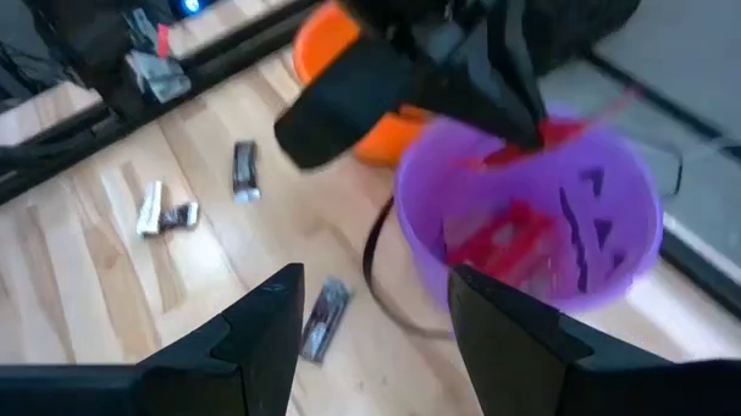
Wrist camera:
[request] In the gripper's frame, what is the left/right and up/down move toward the orange bucket seen at 330,31?
[reply] You'd go 3.1cm left and 9.4cm up.
[request] left or right of the jaws: the purple bucket seen at 587,178
[reply] Right!
[request] What's the camera depth reading for the purple bucket seen at 587,178?
[reply] Roughly 33.0cm.
